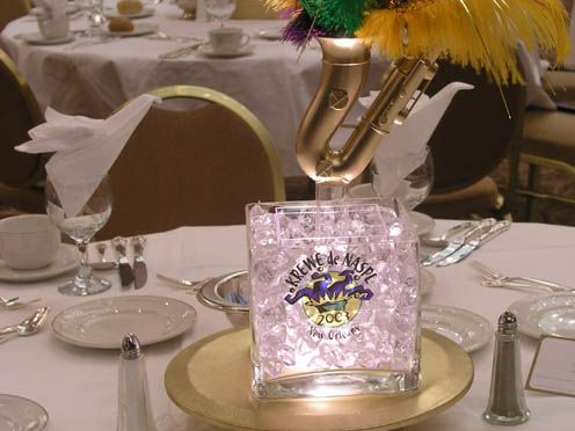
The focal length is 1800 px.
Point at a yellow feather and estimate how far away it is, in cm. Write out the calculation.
Location: (473, 19)
Opposite edges: (357, 30), (563, 12)
Span in the image = sqrt((563 - 357)**2 + (30 - 12)**2) = 207 px
Real span ~ 22.9 cm
Depth = focal length * real span / span in the image = 1800 * 22.9 / 207 = 199.1 cm
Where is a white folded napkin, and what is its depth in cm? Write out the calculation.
Location: (84, 148)
Opposite edges: (49, 176), (152, 95)
Span in the image = sqrt((152 - 49)**2 + (176 - 95)**2) = 131 px
Real span ~ 18.4 cm
Depth = focal length * real span / span in the image = 1800 * 18.4 / 131 = 252.8 cm
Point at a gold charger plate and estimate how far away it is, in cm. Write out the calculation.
Location: (301, 417)
Opposite edges: (167, 392), (461, 396)
Span in the image = sqrt((461 - 167)**2 + (396 - 392)**2) = 294 px
Real span ~ 32.0 cm
Depth = focal length * real span / span in the image = 1800 * 32.0 / 294 = 195.9 cm
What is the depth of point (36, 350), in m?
2.27
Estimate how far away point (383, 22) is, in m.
1.99
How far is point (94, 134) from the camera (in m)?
2.53
